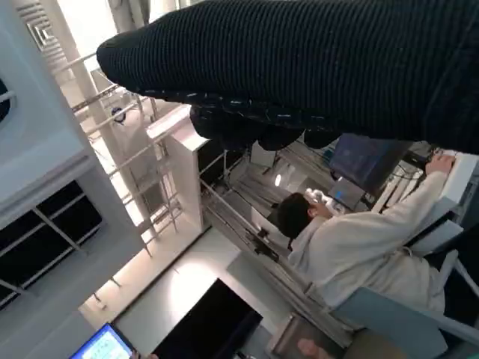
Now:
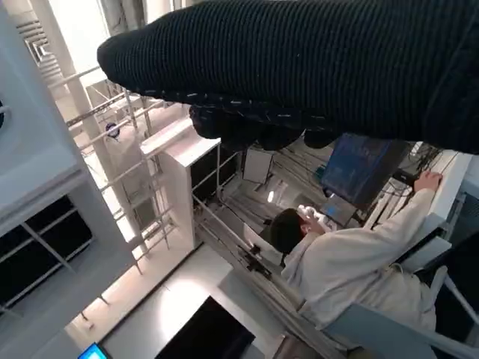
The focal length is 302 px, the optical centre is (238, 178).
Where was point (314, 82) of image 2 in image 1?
on the gripper
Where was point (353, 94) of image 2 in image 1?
on the gripper
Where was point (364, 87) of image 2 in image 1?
on the gripper
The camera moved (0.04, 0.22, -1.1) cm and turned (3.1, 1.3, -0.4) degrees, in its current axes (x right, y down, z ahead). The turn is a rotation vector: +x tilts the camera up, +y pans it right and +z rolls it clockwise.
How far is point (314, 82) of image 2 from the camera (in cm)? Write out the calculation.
In image 1: it moves with the camera, so can't triangulate
Estimated depth ≈ 6.5 cm
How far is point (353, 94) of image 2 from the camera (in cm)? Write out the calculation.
In image 1: it moves with the camera, so can't triangulate
Estimated depth ≈ 6.2 cm
